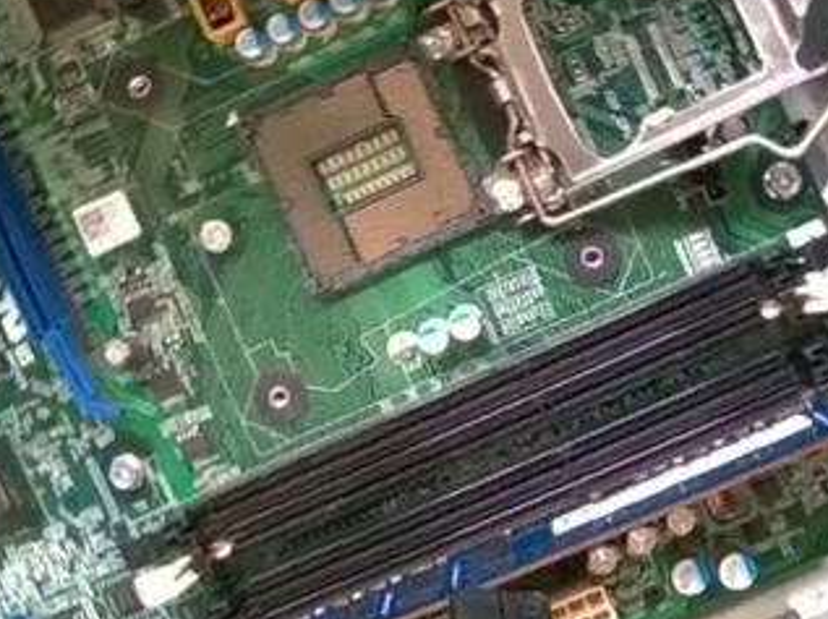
The physical width of the processor chip near (359, 158) comes out to 3.8 cm.
The camera's distance to the processor chip near (359, 158) comes out to 22.6 cm.
The depth of the motherboard is 22.9 cm.
